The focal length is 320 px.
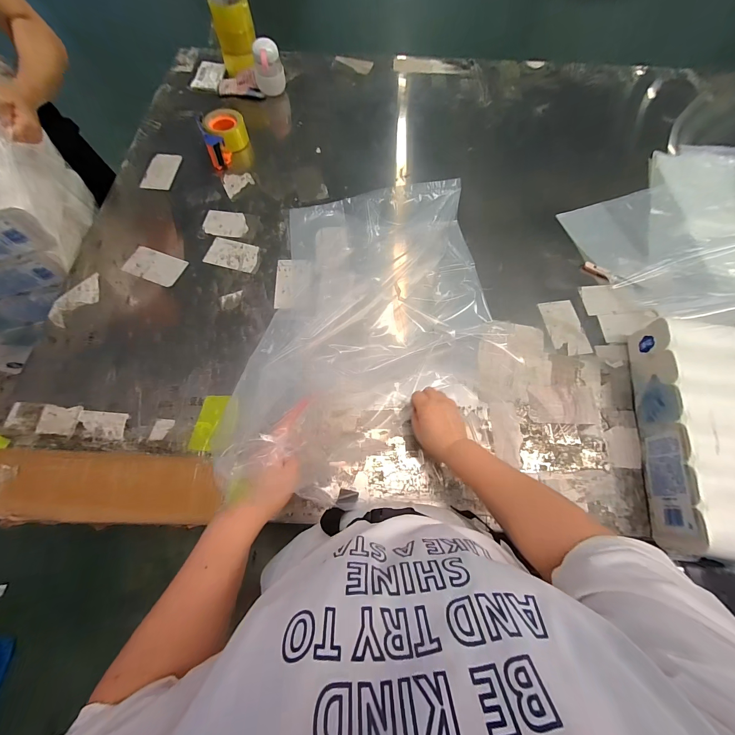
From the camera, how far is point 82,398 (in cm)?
57.9

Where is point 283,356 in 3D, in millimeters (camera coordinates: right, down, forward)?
(-118, -16, 446)

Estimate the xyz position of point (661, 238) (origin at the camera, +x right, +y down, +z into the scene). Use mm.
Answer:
(674, -295, 723)

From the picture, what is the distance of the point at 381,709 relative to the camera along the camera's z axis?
171 mm

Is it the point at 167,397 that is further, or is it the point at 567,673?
the point at 167,397

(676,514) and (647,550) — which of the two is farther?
(676,514)

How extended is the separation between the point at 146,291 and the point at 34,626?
1.24 metres

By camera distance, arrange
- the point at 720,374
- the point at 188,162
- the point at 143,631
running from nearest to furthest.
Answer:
the point at 143,631 → the point at 720,374 → the point at 188,162

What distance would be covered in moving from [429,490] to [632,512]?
0.34m

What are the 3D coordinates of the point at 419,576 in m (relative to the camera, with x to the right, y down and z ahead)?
(0.041, 0.163, 0.246)

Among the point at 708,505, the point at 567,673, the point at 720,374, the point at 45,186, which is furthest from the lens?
the point at 45,186

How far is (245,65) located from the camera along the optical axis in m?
0.94

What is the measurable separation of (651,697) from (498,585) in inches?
3.34

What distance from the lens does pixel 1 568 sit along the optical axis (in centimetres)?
103.6

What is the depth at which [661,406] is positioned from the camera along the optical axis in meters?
0.54

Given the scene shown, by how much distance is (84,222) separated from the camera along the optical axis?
73.9 cm

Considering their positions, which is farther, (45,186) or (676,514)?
(45,186)

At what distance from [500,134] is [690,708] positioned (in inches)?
43.41

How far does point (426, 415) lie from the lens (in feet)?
1.66

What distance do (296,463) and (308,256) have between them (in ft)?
1.64

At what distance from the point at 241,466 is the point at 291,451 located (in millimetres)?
59

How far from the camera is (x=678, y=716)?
15.7 centimetres

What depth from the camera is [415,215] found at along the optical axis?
706mm
